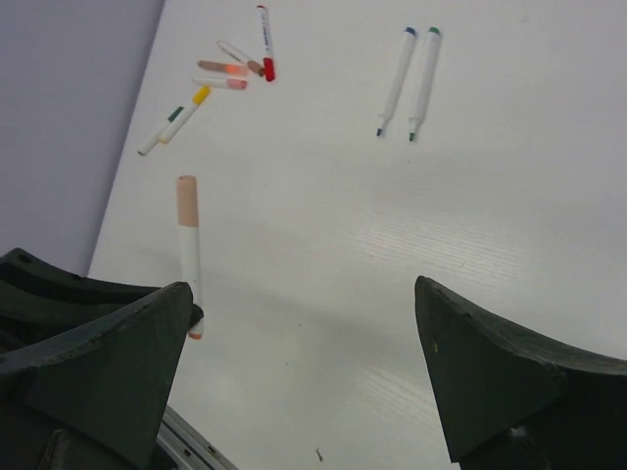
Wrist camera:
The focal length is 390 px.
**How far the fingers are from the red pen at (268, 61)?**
44.2 centimetres

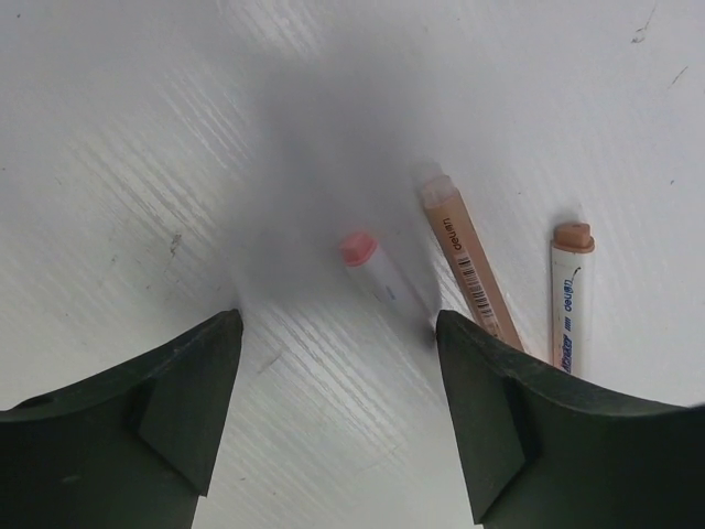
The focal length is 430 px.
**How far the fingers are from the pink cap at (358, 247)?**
2.6 centimetres

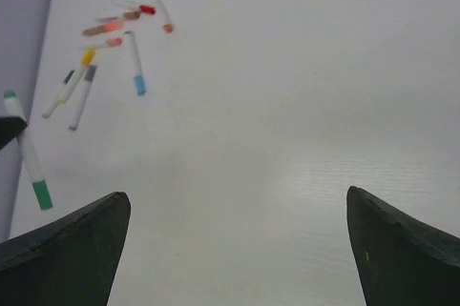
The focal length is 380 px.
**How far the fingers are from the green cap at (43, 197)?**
30.4 centimetres

